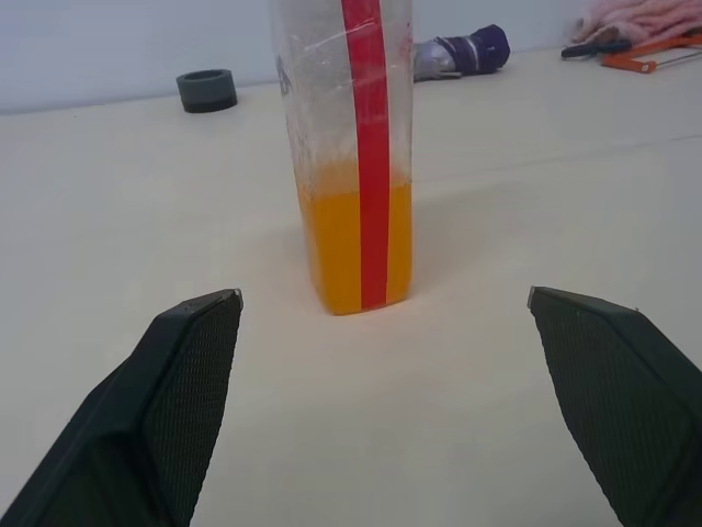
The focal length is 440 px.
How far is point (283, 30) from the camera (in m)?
0.147
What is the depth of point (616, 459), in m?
0.072
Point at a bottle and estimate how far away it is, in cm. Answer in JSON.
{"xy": [349, 154], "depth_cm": 16.5}
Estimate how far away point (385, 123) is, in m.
0.162
